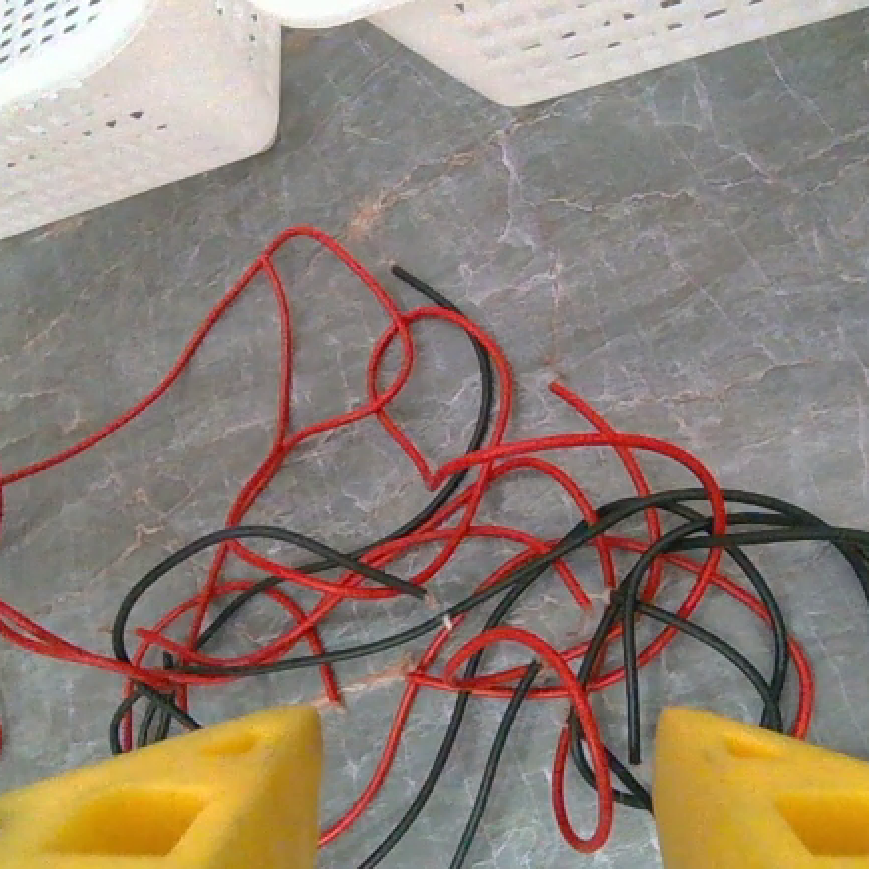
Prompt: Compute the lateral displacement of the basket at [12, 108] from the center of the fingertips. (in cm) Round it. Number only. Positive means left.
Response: +14

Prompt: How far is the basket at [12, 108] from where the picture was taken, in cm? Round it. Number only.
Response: 23

